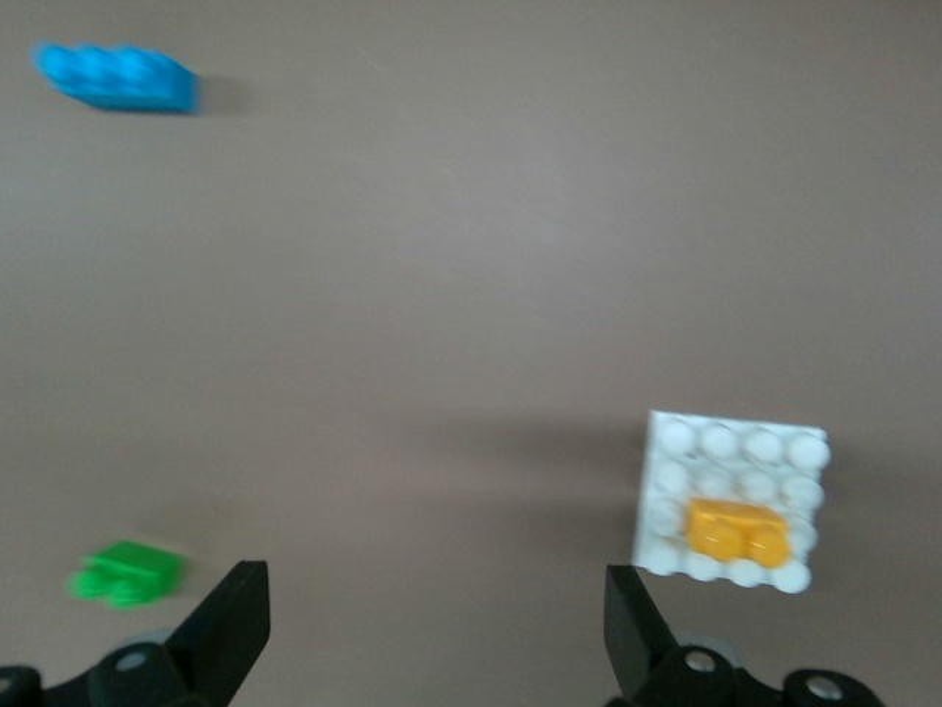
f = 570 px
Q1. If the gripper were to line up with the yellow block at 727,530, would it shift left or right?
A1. Right

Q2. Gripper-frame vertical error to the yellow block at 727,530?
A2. Down: 0.078 m

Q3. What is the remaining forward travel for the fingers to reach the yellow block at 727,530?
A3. Approximately 0.228 m

